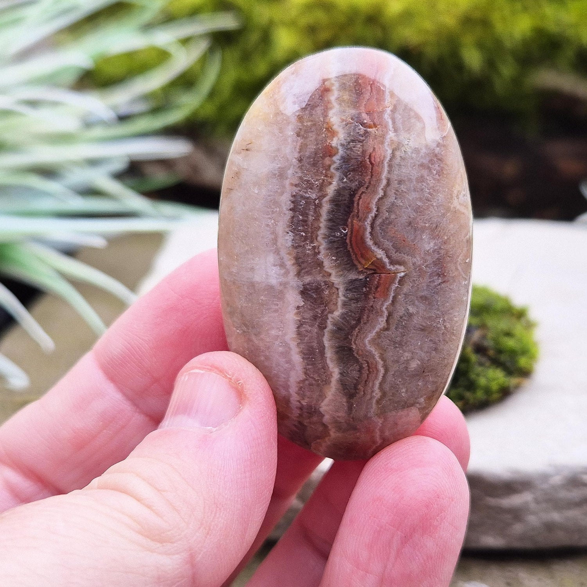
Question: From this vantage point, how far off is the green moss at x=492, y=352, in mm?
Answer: Approximately 246 mm

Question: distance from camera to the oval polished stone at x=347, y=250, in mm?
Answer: Approximately 158 mm

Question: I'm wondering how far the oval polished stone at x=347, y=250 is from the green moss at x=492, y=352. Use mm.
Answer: Approximately 100 mm

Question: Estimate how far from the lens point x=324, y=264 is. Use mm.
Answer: Approximately 158 mm

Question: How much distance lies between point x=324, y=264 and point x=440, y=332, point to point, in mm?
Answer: Approximately 23 mm

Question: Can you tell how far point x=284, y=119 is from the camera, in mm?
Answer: Approximately 157 mm

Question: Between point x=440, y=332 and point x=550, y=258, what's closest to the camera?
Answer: Point x=440, y=332

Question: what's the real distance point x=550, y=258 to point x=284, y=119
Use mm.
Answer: Approximately 179 mm

